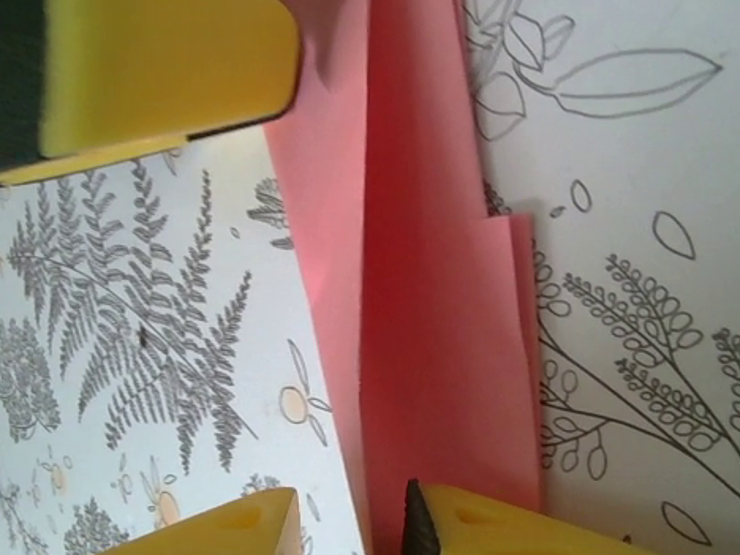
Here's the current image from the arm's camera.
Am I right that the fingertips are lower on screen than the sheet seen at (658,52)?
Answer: Yes.
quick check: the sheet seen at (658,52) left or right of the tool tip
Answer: Right.
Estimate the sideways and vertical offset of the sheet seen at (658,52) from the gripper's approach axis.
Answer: Right by 3.8cm and up by 6.5cm.
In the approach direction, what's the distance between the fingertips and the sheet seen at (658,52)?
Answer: 1.2cm.
